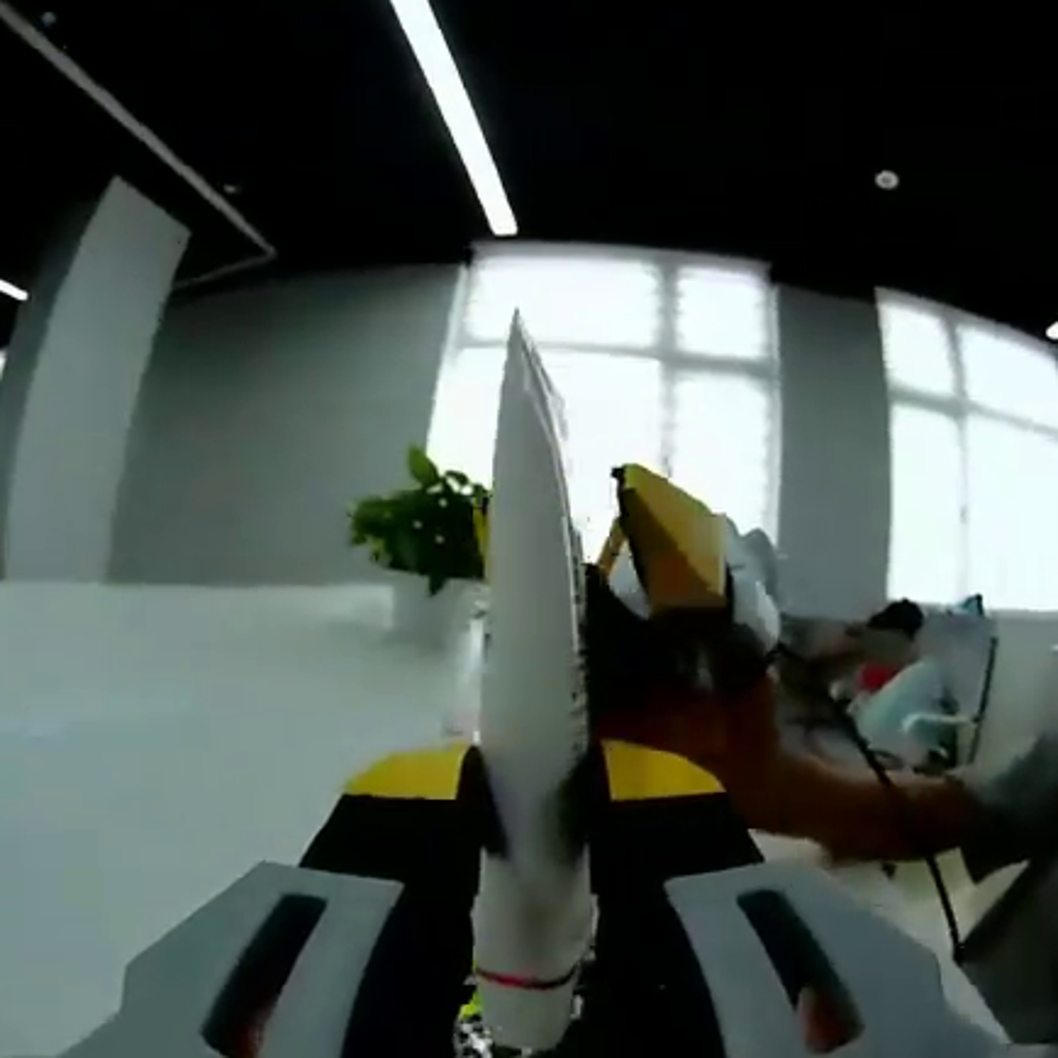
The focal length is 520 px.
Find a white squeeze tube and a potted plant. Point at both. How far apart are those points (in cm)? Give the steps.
White squeeze tube: at (532, 915), depth ≈ 8.2 cm
Potted plant: at (425, 527), depth ≈ 96.5 cm
Gap across the image ≈ 18.4 cm
Depth gap = 96.5 - 8.2 = 88.3 cm
Straight-line distance = √(gap across the image² + depth gap²) = √(18.4² + 88.3²) = 90.2 cm
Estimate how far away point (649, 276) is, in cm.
256.5
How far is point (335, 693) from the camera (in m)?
0.536
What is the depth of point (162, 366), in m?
3.039
